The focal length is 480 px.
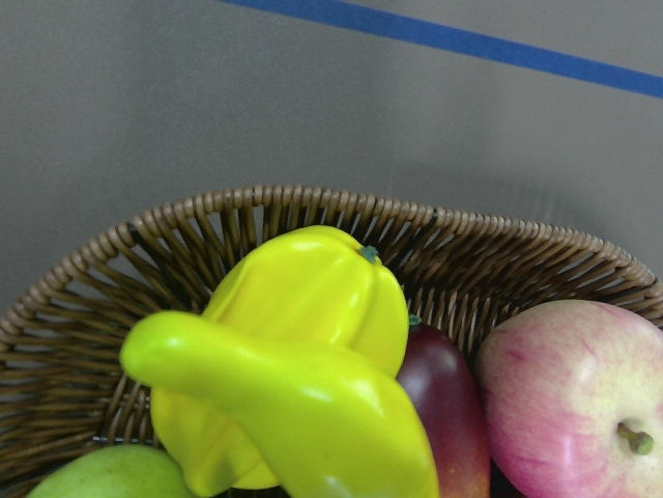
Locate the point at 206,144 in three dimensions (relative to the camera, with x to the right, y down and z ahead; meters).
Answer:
(-0.051, -0.042, 0.194)

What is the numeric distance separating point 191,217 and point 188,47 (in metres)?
0.075

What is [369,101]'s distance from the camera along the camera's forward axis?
20.8cm

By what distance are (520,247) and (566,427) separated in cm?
6.8

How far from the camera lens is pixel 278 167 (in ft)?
0.663

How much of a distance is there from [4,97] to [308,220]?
0.398ft

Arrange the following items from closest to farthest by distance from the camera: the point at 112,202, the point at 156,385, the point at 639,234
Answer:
the point at 156,385, the point at 112,202, the point at 639,234

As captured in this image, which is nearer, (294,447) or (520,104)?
(294,447)

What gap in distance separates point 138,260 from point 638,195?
24.3 centimetres

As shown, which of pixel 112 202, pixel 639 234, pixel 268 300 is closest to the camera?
pixel 268 300

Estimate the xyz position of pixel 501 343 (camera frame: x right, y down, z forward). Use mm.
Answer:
(67, 38, 190)

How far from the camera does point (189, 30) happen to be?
18.7cm

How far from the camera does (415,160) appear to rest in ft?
0.709

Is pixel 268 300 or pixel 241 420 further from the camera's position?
pixel 268 300

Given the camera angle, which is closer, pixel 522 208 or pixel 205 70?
pixel 205 70

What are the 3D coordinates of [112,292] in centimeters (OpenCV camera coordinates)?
(-7.8, 1.6, 17.0)

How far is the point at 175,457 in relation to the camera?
15.2 cm

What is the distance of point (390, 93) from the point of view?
0.687 feet

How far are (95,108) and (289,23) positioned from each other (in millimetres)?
84

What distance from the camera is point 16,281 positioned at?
18.5 cm

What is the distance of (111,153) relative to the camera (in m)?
0.186

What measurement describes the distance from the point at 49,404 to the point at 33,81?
11.9 centimetres

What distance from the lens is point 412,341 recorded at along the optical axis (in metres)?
0.179
